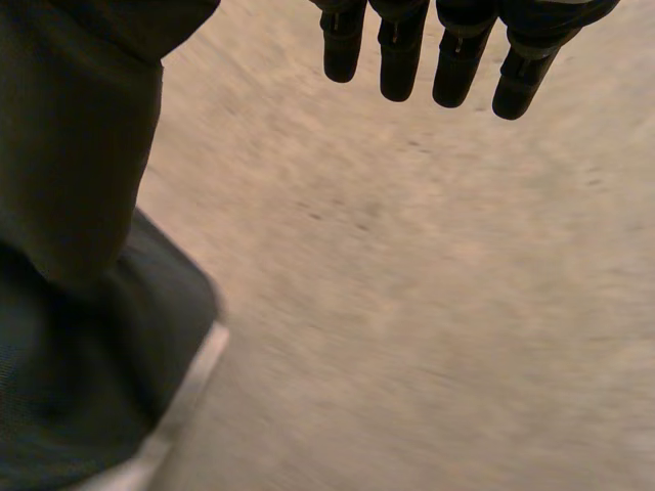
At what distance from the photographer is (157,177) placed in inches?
23.04

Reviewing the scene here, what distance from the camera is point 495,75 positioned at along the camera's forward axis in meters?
0.578

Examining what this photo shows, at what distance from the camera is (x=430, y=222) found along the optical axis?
605 mm

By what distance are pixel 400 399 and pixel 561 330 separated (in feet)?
0.908

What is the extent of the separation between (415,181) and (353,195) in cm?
9.3

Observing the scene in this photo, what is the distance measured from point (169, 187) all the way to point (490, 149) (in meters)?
0.475

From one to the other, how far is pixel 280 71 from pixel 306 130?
0.295ft

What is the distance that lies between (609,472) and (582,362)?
20.3cm

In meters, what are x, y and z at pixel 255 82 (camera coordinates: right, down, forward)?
(-0.097, -0.227, 0.571)

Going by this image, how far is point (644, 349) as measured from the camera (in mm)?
641

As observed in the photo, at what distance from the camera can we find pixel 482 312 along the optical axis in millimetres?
626

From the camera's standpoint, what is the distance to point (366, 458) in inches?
25.77

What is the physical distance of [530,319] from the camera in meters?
0.630

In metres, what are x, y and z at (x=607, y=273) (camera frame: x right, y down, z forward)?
(0.442, 0.049, 0.623)

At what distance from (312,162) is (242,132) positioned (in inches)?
4.33

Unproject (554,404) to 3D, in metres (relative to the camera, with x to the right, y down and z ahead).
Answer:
(0.375, 0.265, 0.650)

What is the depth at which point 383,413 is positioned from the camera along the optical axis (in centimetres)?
64.5

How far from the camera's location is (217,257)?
0.603m
